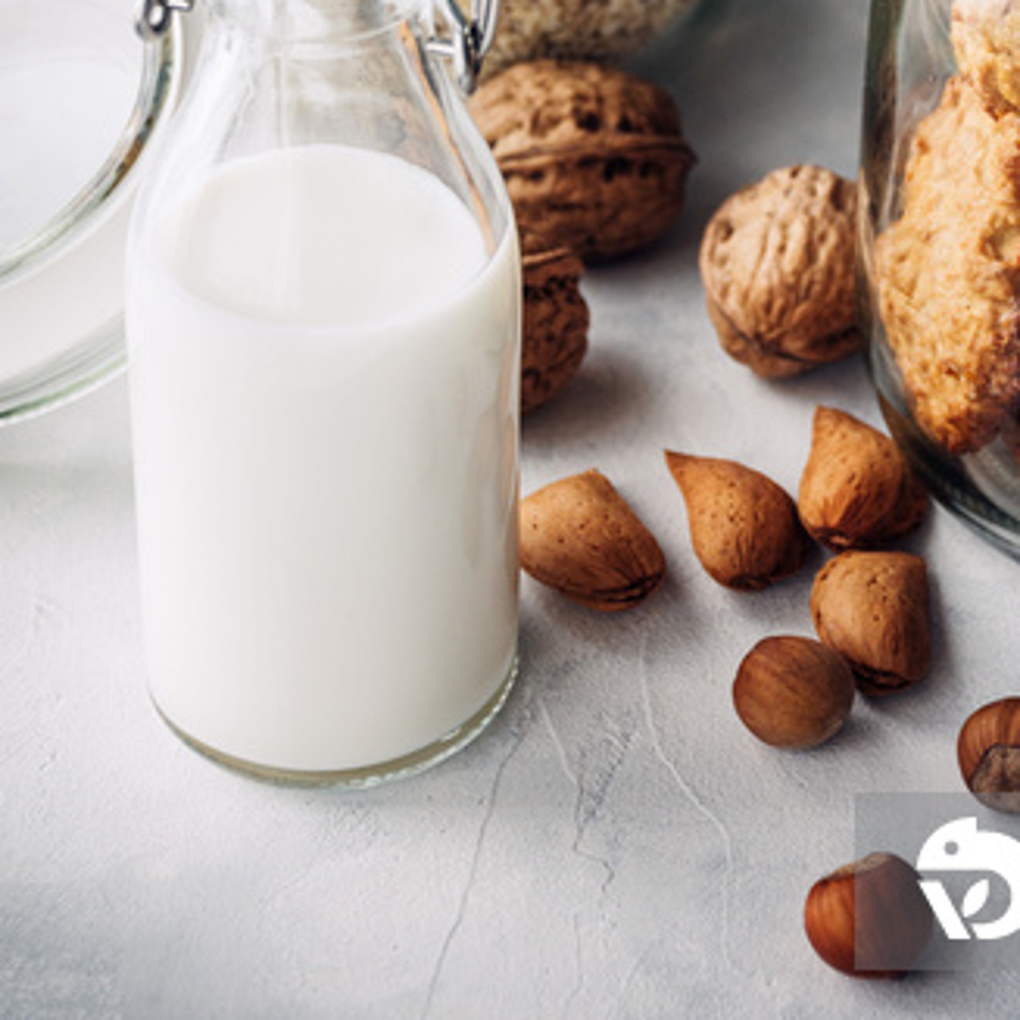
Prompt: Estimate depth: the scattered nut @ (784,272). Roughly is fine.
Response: 26 inches.

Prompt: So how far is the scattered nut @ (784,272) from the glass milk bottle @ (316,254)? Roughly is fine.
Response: 5 inches.

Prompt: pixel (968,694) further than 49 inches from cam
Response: No.

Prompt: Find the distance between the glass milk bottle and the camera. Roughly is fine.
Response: 22 inches.

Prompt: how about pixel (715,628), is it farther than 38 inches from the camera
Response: No.

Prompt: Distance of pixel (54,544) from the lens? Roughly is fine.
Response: 25 inches.

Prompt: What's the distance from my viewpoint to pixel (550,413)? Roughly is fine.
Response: 27 inches.

